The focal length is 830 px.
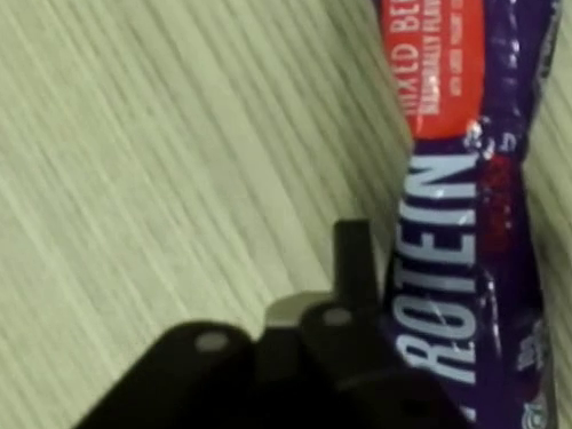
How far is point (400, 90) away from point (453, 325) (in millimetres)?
46

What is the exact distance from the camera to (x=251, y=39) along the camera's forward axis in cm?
18.0

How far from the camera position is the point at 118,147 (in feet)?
0.616

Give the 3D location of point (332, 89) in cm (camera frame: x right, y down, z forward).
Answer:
(1.0, -2.7, 18.1)

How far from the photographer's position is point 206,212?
7.43 inches

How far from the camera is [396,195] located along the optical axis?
0.604ft

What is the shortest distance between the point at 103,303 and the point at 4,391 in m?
0.033

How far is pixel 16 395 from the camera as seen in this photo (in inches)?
7.94

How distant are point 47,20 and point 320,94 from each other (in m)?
0.062

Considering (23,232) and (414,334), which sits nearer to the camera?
(414,334)

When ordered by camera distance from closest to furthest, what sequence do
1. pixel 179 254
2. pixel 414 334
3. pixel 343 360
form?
pixel 343 360 → pixel 414 334 → pixel 179 254

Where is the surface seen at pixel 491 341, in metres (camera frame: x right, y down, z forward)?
(0.039, 0.024, 0.158)

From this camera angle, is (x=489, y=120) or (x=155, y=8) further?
(x=155, y=8)

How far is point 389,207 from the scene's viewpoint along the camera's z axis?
18.5 cm

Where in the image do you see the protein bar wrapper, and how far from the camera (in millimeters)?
[470, 39], 142 millimeters

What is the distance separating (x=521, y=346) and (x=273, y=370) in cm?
6.0

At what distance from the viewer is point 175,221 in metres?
0.190

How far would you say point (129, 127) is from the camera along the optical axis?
0.187 m
